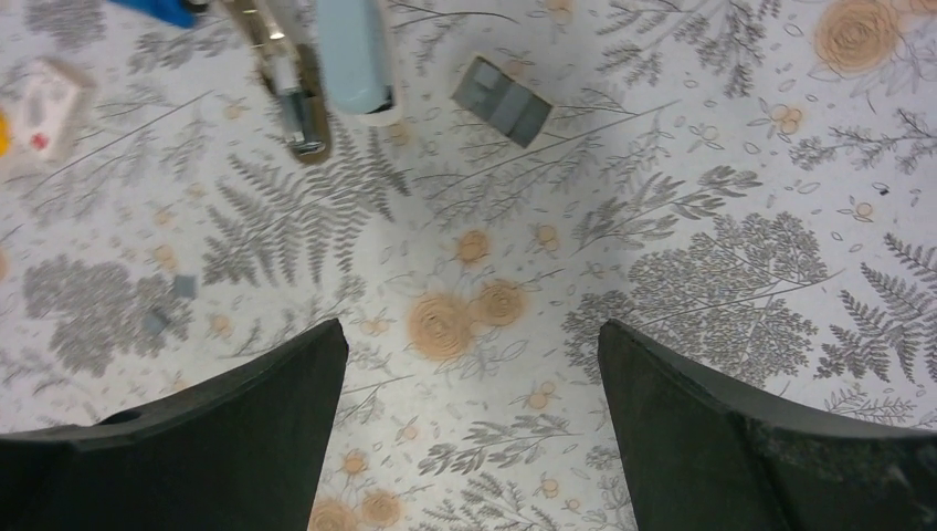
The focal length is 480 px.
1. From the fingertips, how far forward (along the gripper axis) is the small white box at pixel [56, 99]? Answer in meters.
The small white box at pixel [56, 99]: 0.189 m.
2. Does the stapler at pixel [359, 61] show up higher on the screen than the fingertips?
Yes.
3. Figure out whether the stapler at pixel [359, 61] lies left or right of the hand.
Looks like left.
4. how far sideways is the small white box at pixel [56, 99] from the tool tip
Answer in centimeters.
Just about 25.9 cm to the left.
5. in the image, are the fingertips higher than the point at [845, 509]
Yes.
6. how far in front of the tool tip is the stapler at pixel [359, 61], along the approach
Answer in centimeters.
Close to 14.5 cm.
